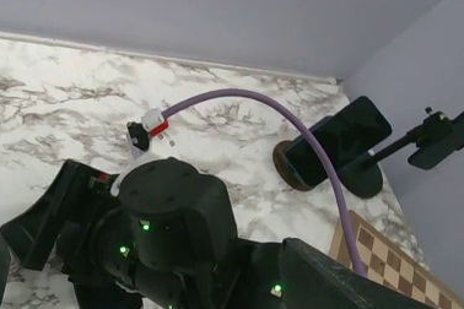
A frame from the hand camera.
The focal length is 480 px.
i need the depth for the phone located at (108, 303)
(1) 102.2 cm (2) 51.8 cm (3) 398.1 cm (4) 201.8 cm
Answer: 2
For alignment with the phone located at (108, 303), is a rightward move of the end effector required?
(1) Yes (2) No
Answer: 2
